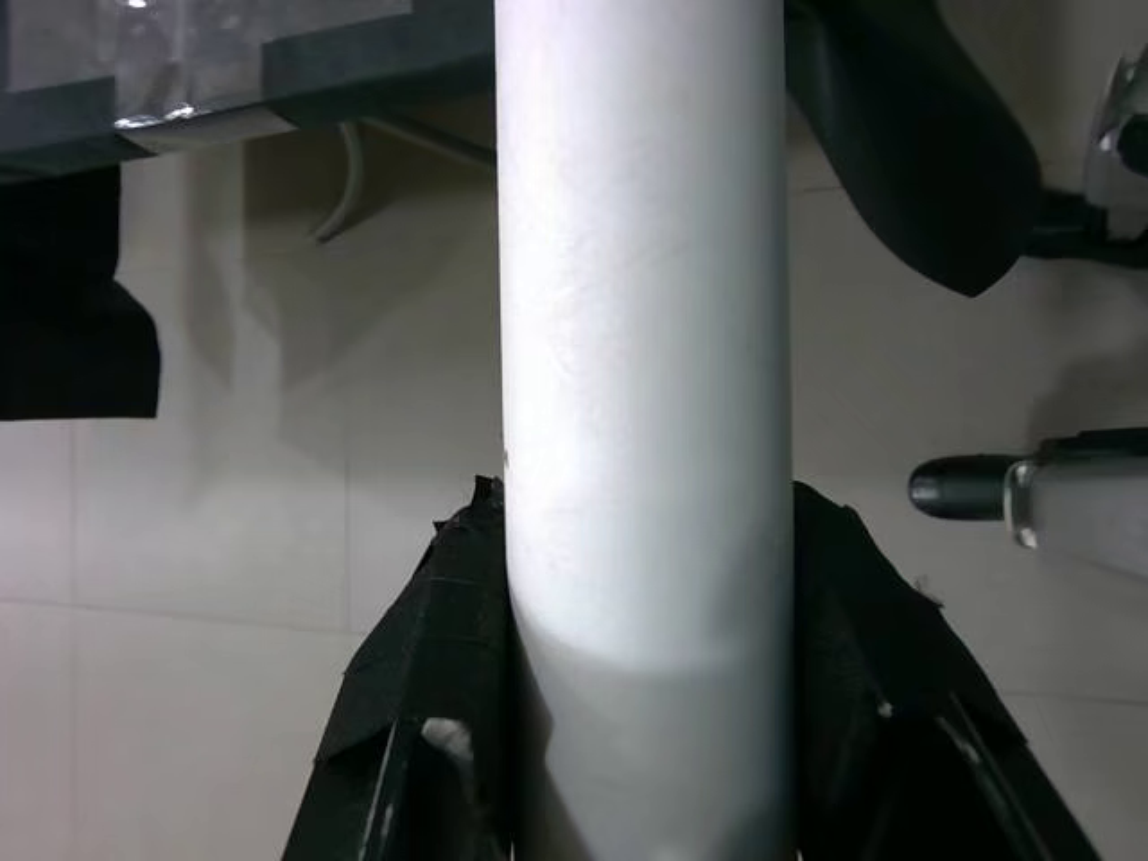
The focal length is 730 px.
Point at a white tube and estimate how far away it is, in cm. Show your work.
Location: (643, 106)
Edges: (507, 432), (789, 427)
Size in the image = sqrt((789 - 507)^2 + (432 - 427)^2) = 282 px
Actual size ≈ 2.8 cm
Depth = focal length * actual size / size in the image = 730 * 2.8 / 282 = 7.2 cm
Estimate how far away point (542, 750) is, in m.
0.068
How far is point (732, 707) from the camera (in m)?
0.066
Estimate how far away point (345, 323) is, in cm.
102.9
